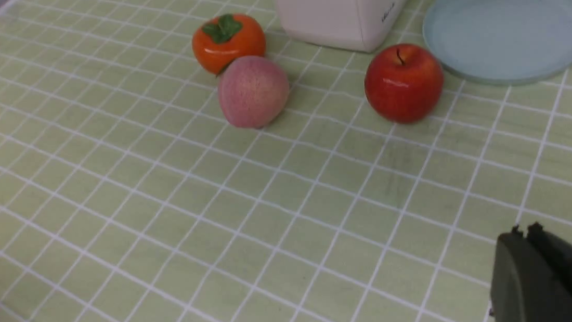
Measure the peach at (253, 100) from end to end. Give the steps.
True span ≈ 7.8 cm
Edge pixels: (253, 55), (253, 128)
Span in pixels = 128 - 55 = 73 px
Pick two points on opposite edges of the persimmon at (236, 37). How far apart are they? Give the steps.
True span ≈ 8.8 cm
Edge pixels: (194, 55), (261, 27)
Span in pixels = √((261 - 194)² + (55 - 27)²) = 73 px
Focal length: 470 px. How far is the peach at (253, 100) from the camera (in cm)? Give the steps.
Depth = focal length × true span / span in pixels = 470 × 7.8 / 73 = 50.2 cm
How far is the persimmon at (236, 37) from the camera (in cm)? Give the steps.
Depth = focal length × true span / span in pixels = 470 × 8.8 / 73 = 56.7 cm
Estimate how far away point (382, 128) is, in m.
0.51
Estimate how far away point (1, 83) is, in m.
0.72
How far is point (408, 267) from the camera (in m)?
0.41
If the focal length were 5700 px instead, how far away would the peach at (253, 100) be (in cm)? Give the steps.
Depth = focal length × true span / span in pixels = 5700 × 7.8 / 73 = 609.0 cm
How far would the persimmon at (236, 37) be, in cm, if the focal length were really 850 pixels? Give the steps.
Depth = focal length × true span / span in pixels = 850 × 8.8 / 73 = 102.5 cm
